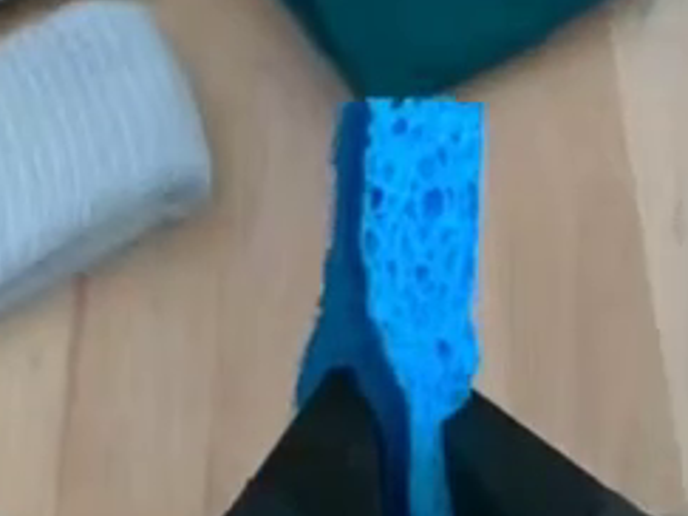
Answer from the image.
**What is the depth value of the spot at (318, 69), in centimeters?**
roughly 34.8 centimeters

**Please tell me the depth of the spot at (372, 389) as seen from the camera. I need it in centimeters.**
roughly 9.6 centimeters

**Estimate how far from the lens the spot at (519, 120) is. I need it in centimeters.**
roughly 32.8 centimeters

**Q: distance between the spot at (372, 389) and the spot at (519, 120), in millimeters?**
roughly 247 millimeters

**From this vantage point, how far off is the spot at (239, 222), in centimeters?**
roughly 32.2 centimeters

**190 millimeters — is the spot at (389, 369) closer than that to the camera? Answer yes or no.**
yes

